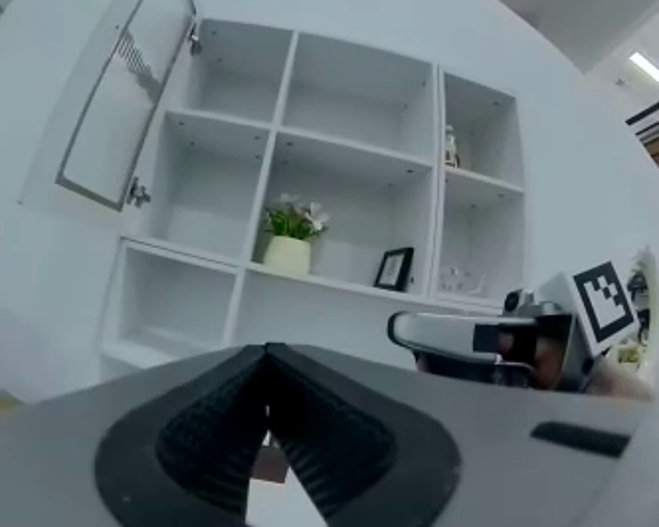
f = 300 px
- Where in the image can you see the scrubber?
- I can't tell, because I don't see any scrubber.
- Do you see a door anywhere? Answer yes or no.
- Yes
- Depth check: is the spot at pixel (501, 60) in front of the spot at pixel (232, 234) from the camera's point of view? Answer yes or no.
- No
